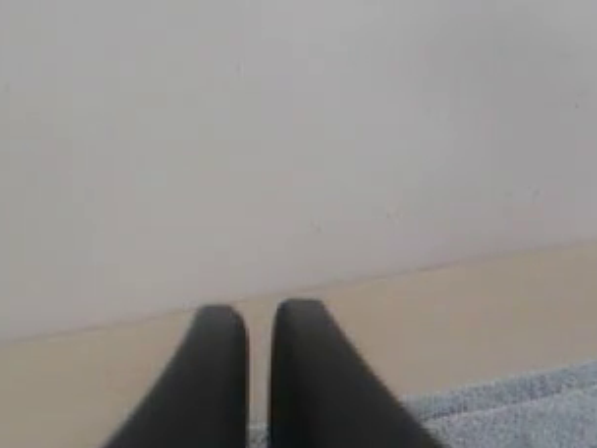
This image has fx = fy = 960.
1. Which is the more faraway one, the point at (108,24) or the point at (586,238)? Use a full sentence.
As for the point at (108,24) and the point at (586,238), the farther away is the point at (586,238).
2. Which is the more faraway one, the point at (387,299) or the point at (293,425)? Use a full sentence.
As for the point at (387,299) and the point at (293,425), the farther away is the point at (387,299).
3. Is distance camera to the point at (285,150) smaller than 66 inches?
yes
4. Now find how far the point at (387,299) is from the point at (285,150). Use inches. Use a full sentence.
Taking depth into account, the point at (285,150) and the point at (387,299) are 5.1 inches apart.
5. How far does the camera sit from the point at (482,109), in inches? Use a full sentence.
From the viewpoint of this photo, the point at (482,109) is 27.0 inches away.
